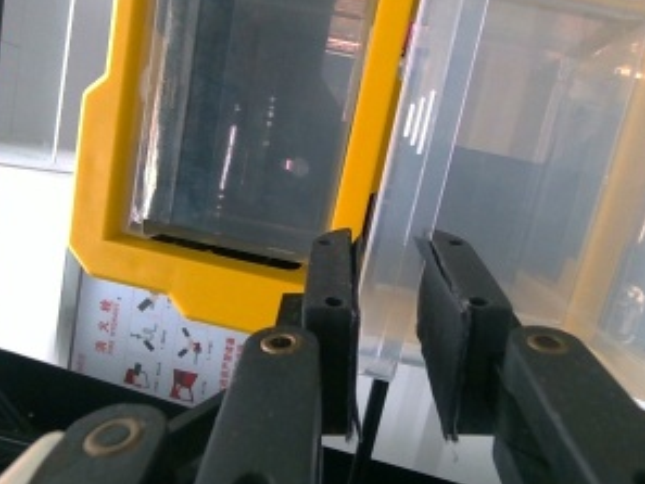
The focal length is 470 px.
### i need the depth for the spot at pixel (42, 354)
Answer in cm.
150.6

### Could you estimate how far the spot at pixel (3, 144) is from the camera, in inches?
63.5

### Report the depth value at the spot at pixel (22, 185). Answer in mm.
1506

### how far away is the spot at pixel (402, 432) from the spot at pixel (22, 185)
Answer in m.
1.416

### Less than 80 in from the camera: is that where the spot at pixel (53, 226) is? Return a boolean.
true

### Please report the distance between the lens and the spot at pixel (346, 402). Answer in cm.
7.9

